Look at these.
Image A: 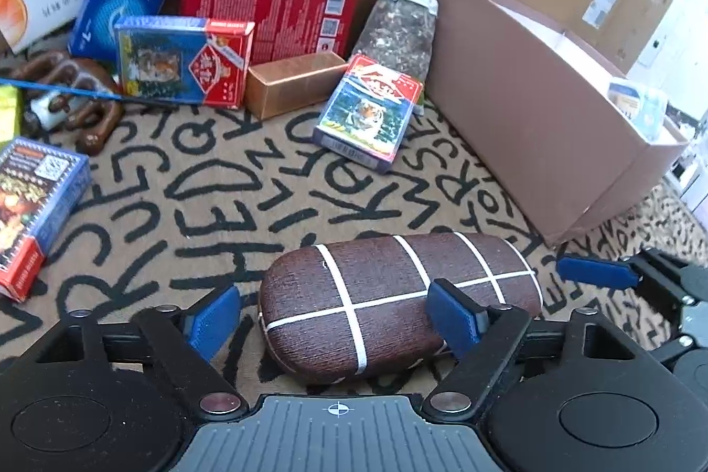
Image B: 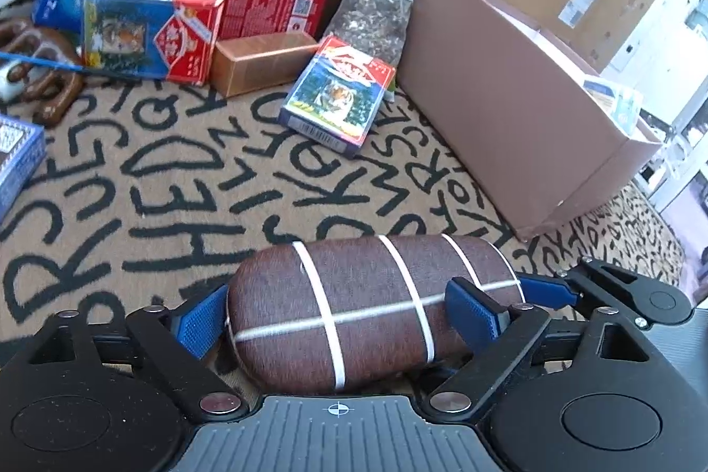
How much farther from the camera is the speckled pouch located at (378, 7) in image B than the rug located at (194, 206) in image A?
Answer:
94 millimetres
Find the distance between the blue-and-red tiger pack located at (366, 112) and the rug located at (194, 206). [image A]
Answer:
139 millimetres
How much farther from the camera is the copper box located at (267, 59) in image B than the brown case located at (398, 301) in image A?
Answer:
101 millimetres
